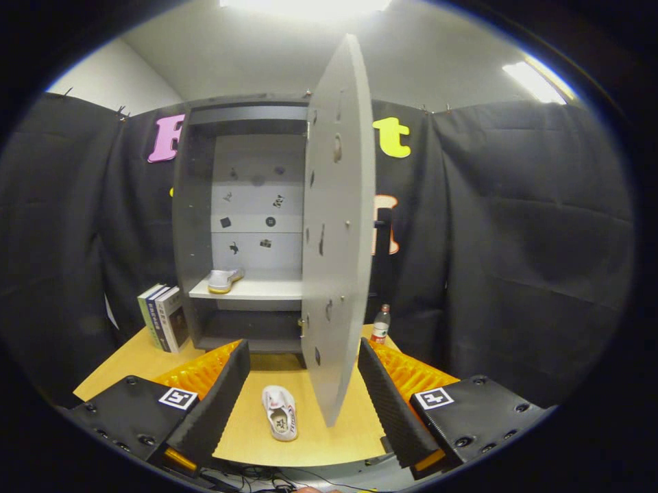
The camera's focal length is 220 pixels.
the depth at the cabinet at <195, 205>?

The camera is 7.5 inches from the cabinet at <195, 205>.

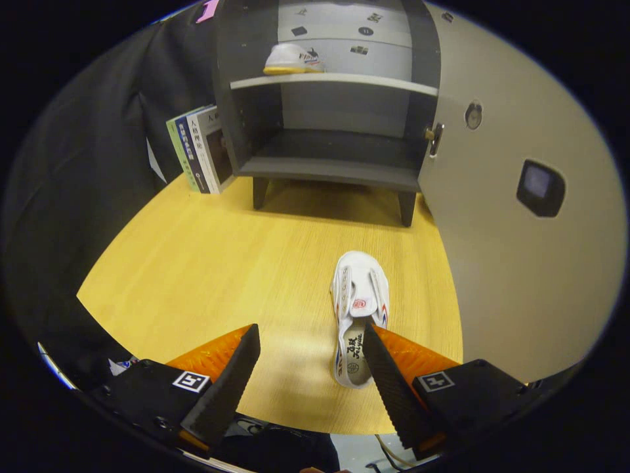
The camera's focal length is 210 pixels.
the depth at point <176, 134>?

The camera is 5.2 inches from point <176, 134>.

